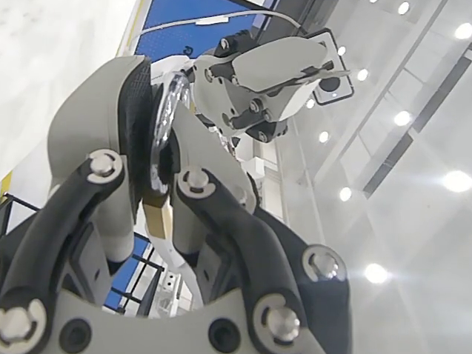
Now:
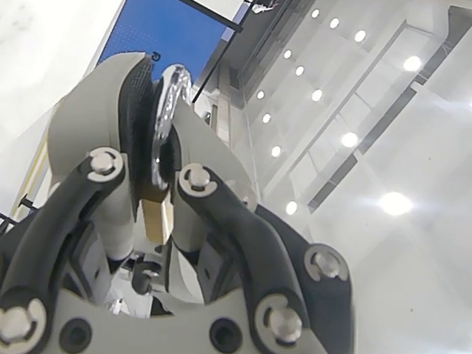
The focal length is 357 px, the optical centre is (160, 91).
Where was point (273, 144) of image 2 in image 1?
[320, 129]
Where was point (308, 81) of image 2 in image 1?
[352, 61]
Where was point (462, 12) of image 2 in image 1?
out of view
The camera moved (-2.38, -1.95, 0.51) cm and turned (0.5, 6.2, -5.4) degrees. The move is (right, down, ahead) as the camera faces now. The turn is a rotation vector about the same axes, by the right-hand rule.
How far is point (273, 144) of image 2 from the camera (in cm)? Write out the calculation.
In image 1: (320, 129)
Lens distortion: small
Corrected for the turn = (320, 129) rotated by (-0.5, -6.2, 5.4) degrees = (272, 143)
Disparity in x = 272 - 273 = -1 px, too small to triangulate
Estimated depth ≈ 938.7 cm
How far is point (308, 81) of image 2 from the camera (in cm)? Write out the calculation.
In image 1: (352, 61)
Lens distortion: small
Corrected for the turn = (352, 61) rotated by (-0.5, -6.2, 5.4) degrees = (306, 81)
Disparity in x = 306 - 308 = -2 px, too small to triangulate
Estimated depth ≈ 943.3 cm
